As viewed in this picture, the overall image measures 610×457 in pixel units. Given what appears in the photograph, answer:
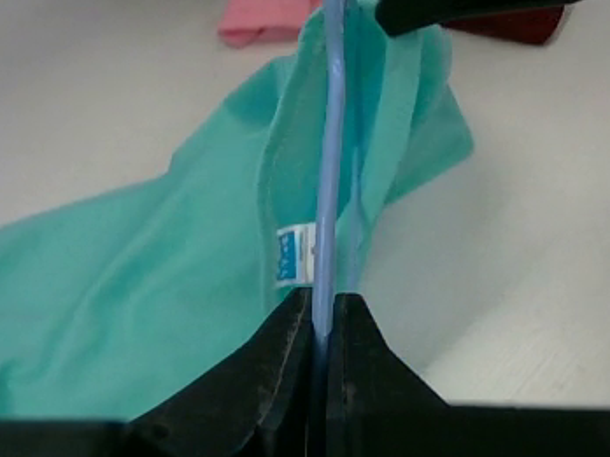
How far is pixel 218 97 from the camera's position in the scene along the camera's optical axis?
0.518 m

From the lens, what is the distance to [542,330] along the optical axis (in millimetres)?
397

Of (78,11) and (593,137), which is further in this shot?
(78,11)

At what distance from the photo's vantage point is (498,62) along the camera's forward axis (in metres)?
0.527

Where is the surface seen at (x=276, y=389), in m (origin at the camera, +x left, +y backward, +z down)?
(0.004, -0.091, 0.021)

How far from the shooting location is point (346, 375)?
0.094 meters

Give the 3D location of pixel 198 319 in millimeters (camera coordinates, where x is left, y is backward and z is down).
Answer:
(59, -392, 52)

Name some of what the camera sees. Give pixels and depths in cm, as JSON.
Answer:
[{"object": "shirt", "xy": [58, 305], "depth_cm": 39.8}]

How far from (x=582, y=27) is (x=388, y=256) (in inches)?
11.04

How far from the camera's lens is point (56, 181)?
0.478 metres

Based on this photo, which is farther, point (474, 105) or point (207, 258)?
point (474, 105)

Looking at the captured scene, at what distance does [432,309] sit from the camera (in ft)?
1.338

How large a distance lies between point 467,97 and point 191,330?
0.269 m

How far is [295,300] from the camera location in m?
0.134

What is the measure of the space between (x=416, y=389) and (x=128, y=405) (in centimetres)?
30.9

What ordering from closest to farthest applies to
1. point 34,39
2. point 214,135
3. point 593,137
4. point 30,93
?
1. point 214,135
2. point 593,137
3. point 30,93
4. point 34,39

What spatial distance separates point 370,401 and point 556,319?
0.347 meters

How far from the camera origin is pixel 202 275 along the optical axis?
1.311ft
